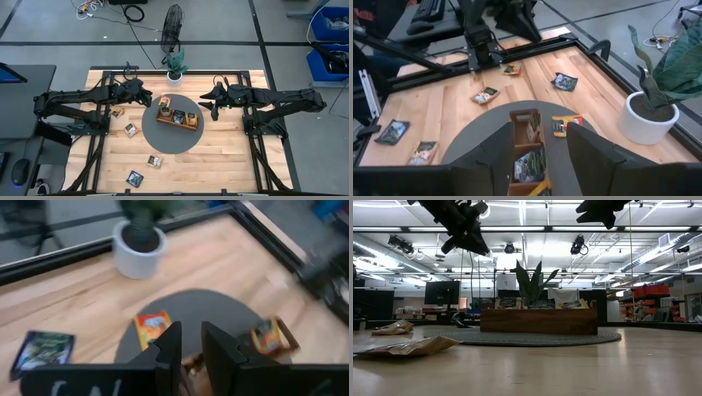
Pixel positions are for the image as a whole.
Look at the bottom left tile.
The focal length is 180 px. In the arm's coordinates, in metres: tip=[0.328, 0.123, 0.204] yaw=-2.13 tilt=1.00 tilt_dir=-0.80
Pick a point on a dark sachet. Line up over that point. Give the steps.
Dark sachet: at (45, 348)
Spot straight below the gripper: (136, 384)
Error right in the picture ≈ -0.136 m
Error up in the picture ≈ 0.039 m
Picture right, in the arm's axes = (cos(yaw), sin(yaw)) = (cos(-2.13), sin(-2.13)) = (-0.531, -0.848)
Picture up, in the arm's axes = (-sin(yaw), cos(yaw)) = (0.848, -0.531)
Move = error right * picture right + error up * picture up = -0.136 * (-0.531, -0.848) + 0.039 * (0.848, -0.531) = (0.105, 0.095) m
Goal = tip + move = (0.328, 0.123) + (0.105, 0.095) = (0.433, 0.218) m
Distance to move = sqrt(0.105^2 + 0.095^2) = 0.142 m
Lined up to begin with (within 0.02 m)? 0.142 >= 0.02, so no
